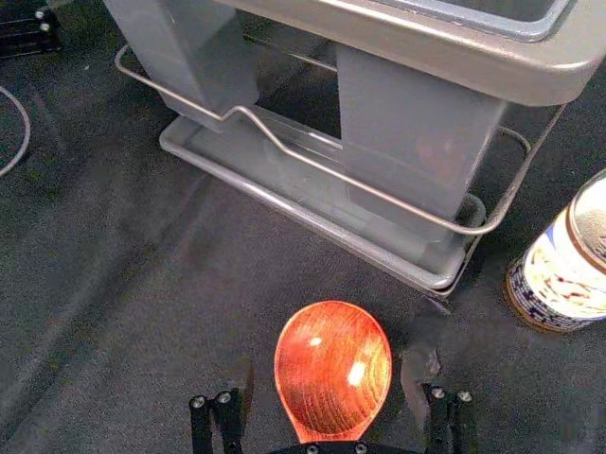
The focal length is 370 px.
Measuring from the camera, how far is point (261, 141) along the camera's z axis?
28.3 centimetres

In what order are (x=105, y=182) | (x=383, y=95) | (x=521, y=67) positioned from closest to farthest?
(x=521, y=67) < (x=383, y=95) < (x=105, y=182)

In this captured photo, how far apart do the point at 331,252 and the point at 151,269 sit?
0.421ft

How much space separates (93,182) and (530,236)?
1.087 feet

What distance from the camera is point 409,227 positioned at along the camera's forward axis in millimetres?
205

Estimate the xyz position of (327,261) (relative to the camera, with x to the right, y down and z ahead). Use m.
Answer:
(0.017, 0.023, 0.251)

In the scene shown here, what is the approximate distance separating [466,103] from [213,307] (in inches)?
7.63

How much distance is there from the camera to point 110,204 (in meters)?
0.295

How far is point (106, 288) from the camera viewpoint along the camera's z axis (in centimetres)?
26.3

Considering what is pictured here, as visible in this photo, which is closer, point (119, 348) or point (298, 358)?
point (298, 358)

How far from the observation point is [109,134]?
0.327 meters

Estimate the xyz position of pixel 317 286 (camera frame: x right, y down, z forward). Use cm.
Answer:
(1.0, 3.8, 24.4)

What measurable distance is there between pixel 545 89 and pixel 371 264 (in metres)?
0.163

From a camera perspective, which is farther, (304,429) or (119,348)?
(119,348)

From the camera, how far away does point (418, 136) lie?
0.145 metres

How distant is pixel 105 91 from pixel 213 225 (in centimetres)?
19.0

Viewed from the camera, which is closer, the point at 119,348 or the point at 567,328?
the point at 567,328

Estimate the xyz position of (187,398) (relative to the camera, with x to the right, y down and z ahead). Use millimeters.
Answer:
(-70, 104, 225)

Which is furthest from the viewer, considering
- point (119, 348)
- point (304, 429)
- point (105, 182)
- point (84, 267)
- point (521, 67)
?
point (105, 182)

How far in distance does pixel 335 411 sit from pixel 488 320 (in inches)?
4.16

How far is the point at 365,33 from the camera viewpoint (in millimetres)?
111

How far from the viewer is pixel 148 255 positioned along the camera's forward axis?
27.1 cm

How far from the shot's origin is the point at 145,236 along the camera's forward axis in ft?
0.915
